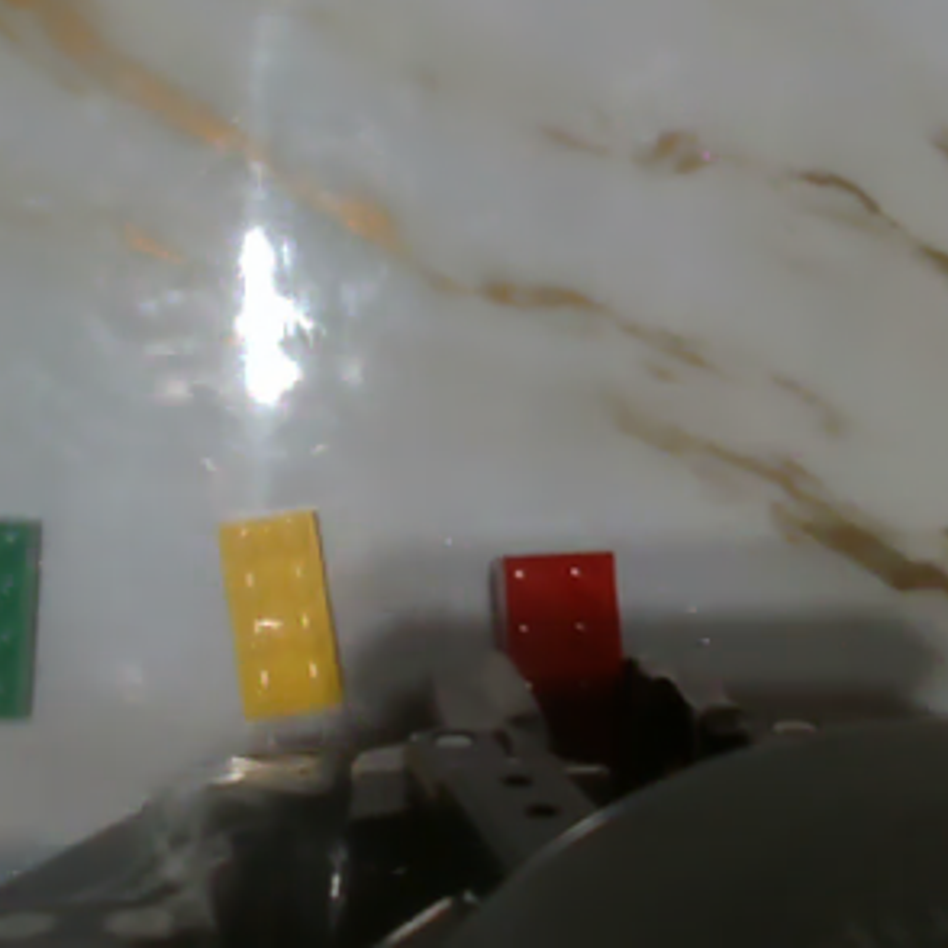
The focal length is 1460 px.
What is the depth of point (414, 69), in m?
0.244
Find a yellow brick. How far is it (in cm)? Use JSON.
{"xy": [285, 646], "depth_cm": 23.3}
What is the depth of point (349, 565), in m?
0.240
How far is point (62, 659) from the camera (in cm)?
23.9
